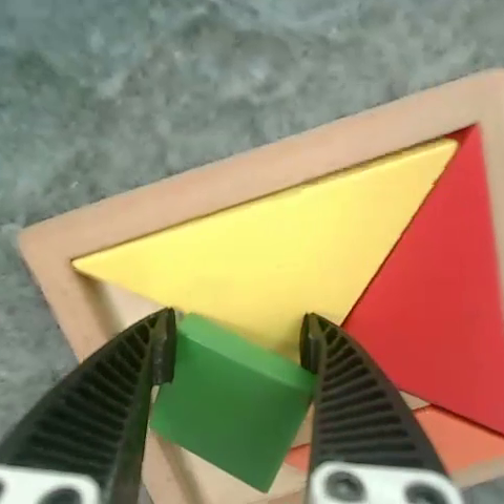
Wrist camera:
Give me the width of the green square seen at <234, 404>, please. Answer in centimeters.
I'd estimate 3.2 centimetres.
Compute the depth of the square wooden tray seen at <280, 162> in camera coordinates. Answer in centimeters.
About 11.3 centimetres.
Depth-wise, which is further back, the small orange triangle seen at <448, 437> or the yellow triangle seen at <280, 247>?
I think the small orange triangle.
